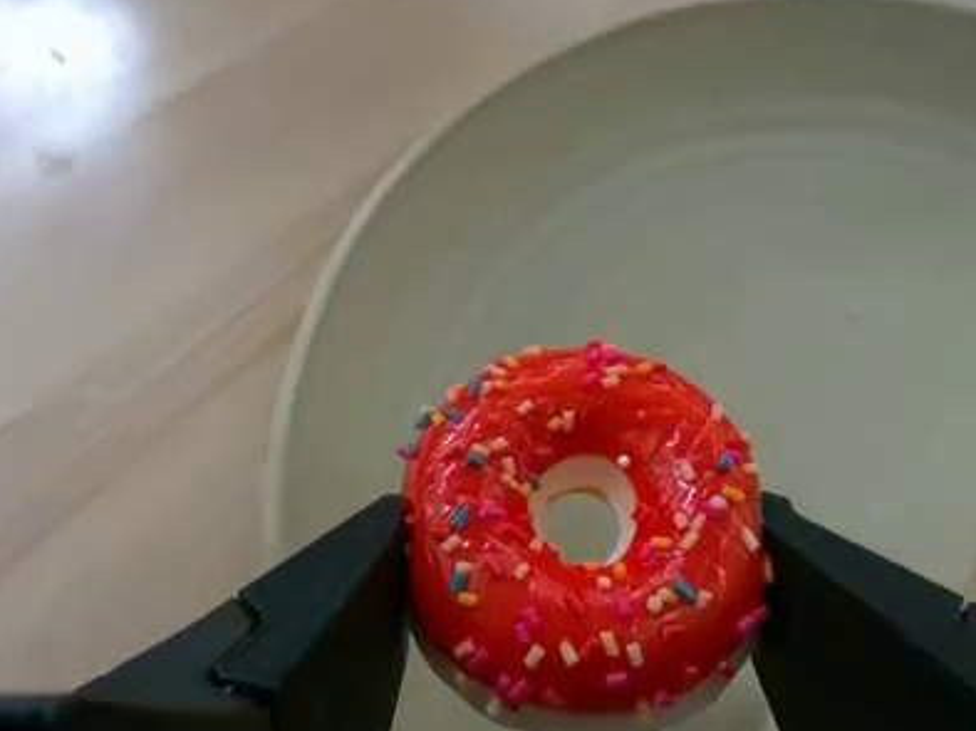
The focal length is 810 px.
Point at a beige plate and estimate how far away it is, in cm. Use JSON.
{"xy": [868, 199], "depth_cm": 16.8}
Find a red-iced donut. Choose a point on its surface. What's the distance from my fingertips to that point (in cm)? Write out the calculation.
Where the fingertips would meet: at (589, 542), depth ≈ 11.0 cm
Red-iced donut: at (588, 650), depth ≈ 8.3 cm
Forward = object depth − fingertip depth = 8.3 − 11.0 = -2.7 cm
Right of the fingertips ≈ -0.2 cm
Down from the fingertips ≈ 0.7 cm
Straight-line distance = √(forward² + right² + down²) = √((-2.7)² + (-0.2)² + 0.7²) = 2.8 cm
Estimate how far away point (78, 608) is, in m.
0.136
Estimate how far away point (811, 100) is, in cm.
16.7
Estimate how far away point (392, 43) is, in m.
0.203
